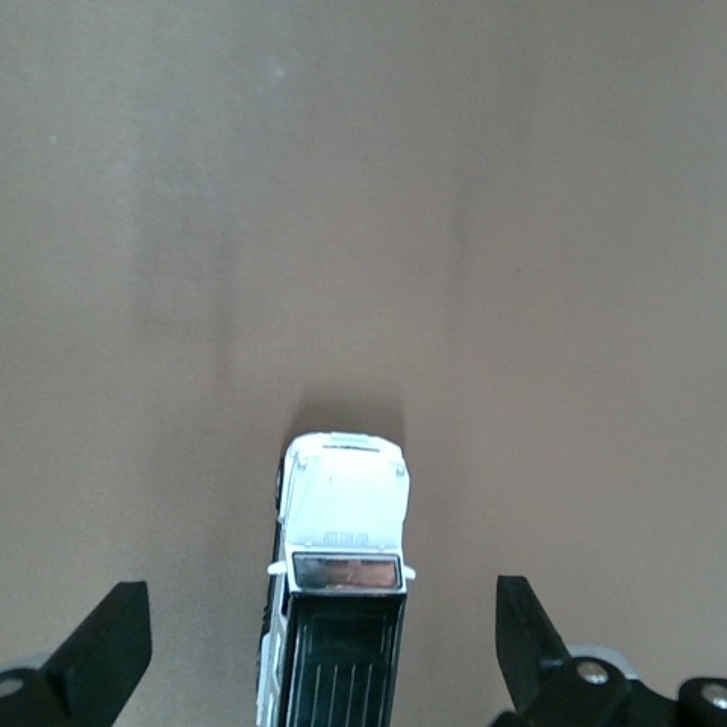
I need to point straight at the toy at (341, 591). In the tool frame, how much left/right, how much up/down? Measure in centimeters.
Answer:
right 0.2 centimetres / down 2.1 centimetres
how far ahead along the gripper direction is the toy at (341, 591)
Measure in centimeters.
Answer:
4.5 centimetres
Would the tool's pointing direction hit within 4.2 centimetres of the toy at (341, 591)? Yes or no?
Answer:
yes
